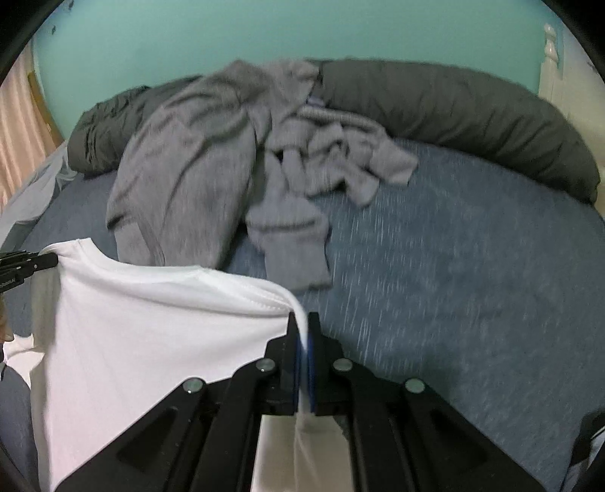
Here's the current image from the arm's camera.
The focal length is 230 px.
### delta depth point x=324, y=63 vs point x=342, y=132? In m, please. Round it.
0.06

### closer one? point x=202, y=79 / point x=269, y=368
point x=269, y=368

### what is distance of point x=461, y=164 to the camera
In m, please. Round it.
0.34

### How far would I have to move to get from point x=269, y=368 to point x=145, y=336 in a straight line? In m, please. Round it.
0.14

